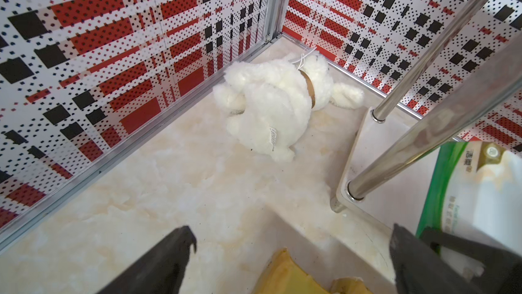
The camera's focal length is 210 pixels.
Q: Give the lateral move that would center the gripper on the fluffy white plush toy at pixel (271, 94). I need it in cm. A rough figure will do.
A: left 2
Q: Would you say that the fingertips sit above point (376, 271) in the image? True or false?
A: true
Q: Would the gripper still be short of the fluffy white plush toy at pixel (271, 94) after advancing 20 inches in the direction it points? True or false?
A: false
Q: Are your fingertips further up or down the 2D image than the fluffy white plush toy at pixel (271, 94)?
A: down
